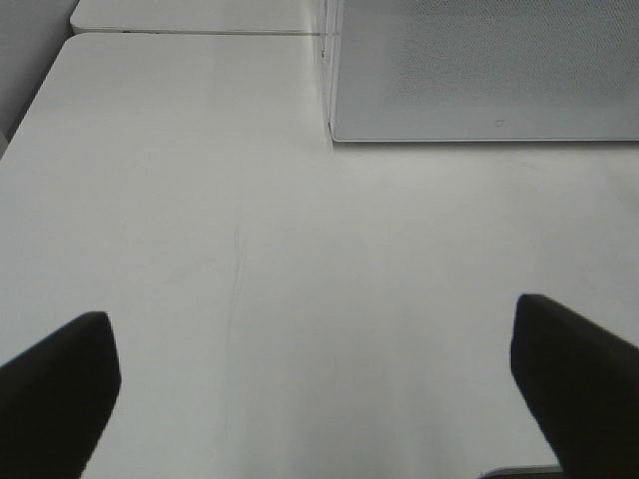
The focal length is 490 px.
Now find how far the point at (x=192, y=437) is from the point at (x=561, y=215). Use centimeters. 38.0 cm
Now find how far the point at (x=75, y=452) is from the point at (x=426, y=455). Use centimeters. 28.5 cm
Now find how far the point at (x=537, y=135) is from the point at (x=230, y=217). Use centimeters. 33.5 cm
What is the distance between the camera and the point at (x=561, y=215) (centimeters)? 47.7 cm
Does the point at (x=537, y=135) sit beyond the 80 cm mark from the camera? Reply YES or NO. NO
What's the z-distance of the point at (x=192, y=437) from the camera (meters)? 0.336 m
